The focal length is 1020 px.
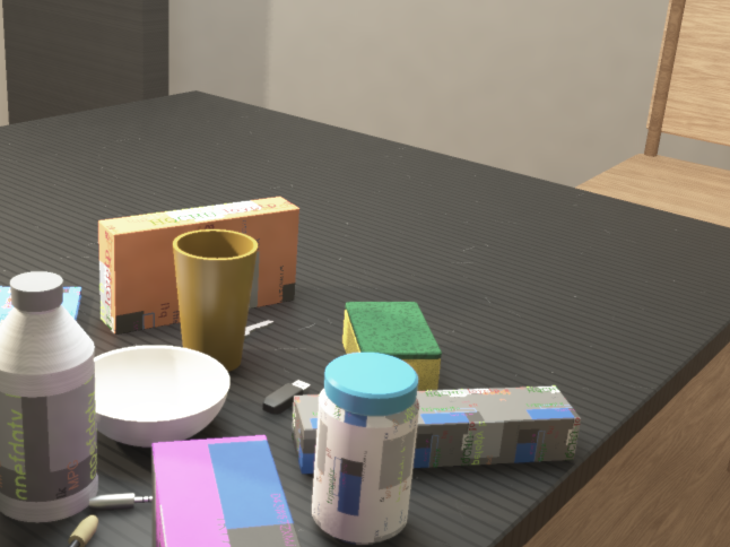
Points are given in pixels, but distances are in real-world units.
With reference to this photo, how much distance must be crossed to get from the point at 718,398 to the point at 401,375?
5.797ft

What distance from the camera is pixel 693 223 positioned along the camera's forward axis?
49.71 inches

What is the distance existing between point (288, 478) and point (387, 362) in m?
0.124

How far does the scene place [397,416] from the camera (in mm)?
595

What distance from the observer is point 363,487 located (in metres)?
0.604

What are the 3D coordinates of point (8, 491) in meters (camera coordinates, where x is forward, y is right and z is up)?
(0.615, -0.217, -0.133)

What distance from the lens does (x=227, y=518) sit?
1.711 ft

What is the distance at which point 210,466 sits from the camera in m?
0.564

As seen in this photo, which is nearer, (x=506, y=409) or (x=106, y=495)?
(x=106, y=495)

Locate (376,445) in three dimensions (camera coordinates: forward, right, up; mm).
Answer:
(593, 7, -100)

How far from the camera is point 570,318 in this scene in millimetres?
968

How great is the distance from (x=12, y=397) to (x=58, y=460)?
0.050 metres

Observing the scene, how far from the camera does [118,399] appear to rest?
0.746m

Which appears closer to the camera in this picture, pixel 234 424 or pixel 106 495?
pixel 106 495

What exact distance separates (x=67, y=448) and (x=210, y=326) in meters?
0.201

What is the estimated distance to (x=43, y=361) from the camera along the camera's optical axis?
0.585 metres
